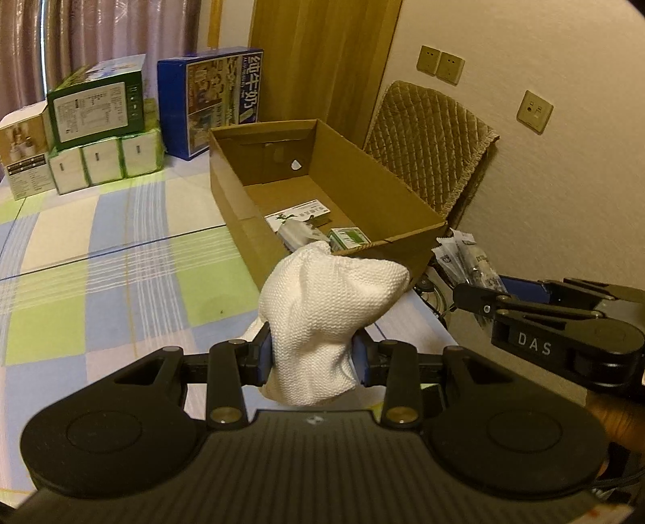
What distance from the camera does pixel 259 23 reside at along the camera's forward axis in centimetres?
61.2

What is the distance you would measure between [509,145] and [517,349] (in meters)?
0.735

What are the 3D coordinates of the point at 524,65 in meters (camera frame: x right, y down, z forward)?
(0.526, -0.479, 0.503)

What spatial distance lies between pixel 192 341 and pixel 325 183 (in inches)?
15.19

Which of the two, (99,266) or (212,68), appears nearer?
(99,266)

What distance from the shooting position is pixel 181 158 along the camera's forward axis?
0.599 metres

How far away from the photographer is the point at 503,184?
687 millimetres

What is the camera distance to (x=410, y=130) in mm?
835

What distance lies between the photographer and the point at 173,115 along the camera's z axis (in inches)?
20.94

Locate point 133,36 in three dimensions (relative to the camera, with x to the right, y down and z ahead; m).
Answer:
(-0.854, -1.030, 0.927)

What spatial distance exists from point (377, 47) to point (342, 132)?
34.7cm

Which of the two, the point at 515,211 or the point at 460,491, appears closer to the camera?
the point at 460,491

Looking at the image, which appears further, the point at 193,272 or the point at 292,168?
the point at 292,168

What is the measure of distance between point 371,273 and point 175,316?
11.64 inches

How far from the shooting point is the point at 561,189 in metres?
0.540

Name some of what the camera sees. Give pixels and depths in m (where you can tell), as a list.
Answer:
- cardboard box (238, 206)
- white cloth (326, 319): 0.122 m

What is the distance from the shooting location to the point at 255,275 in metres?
0.383

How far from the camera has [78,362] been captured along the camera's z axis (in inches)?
10.18
